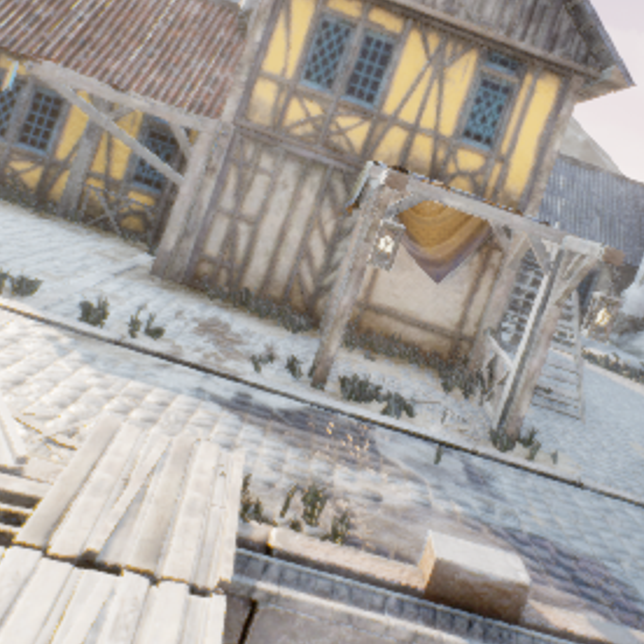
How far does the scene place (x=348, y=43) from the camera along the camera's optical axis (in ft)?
41.8

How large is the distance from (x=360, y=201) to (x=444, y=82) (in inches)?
104

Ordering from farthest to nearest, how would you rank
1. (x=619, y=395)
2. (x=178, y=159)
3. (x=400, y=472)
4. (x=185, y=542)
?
(x=619, y=395), (x=178, y=159), (x=400, y=472), (x=185, y=542)

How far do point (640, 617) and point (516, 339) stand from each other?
12330mm

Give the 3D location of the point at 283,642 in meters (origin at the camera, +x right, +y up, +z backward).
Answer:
(-0.20, -2.03, -5.30)

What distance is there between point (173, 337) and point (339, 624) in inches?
230

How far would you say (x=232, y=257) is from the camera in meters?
13.6

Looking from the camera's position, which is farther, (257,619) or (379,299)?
(379,299)

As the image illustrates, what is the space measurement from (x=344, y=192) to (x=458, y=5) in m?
3.88

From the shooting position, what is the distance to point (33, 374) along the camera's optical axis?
7.74 metres

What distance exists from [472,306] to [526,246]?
5.55 ft

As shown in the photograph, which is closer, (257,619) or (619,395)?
(257,619)

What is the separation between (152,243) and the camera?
16.3m

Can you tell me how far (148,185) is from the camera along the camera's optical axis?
53.8 feet

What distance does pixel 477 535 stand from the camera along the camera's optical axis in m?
7.22

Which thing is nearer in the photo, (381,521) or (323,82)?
(381,521)

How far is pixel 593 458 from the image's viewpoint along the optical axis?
11.1 m

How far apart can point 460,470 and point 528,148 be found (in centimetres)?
673

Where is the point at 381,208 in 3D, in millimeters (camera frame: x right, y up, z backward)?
(758, 1430, -9172)

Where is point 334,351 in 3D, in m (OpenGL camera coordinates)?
(0.21, -0.33, -10.04)

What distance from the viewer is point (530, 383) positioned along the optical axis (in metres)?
10.0

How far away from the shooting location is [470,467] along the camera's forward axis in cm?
899

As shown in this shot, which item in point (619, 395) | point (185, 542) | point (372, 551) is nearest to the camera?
point (185, 542)
